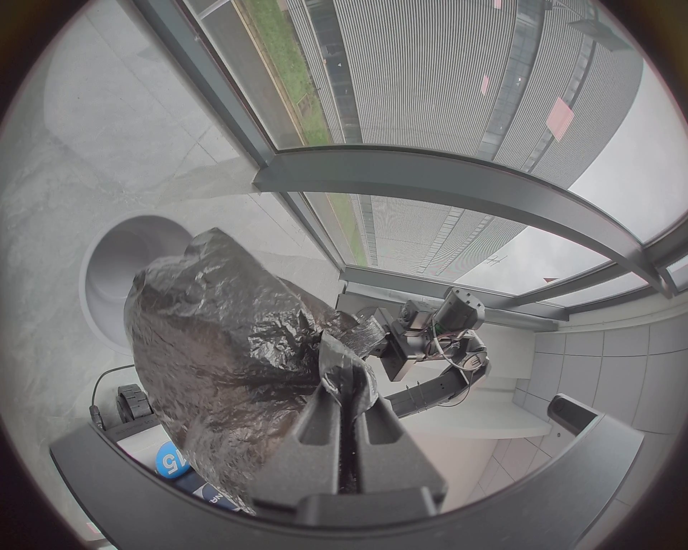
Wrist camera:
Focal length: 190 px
Query: Who's closer to the camera, the spot at pixel 242,193 or the spot at pixel 455,179?
(A) the spot at pixel 242,193 (B) the spot at pixel 455,179
Result: B
Query: At what distance from the camera does the spot at pixel 186,185 appear?
(A) 0.742 m (B) 0.104 m (C) 0.385 m (D) 0.200 m
Result: C
Query: Camera distance of the spot at pixel 341,172?
(A) 0.531 m (B) 1.028 m (C) 0.274 m
Result: A
Query: Farther one, the spot at pixel 331,268 or the spot at pixel 460,142?
(A) the spot at pixel 331,268 (B) the spot at pixel 460,142
Result: A
Query: Find the distance between the spot at pixel 352,257 and the camera.
(A) 0.402 m (B) 1.761 m (C) 0.658 m (D) 1.077 m
Result: B
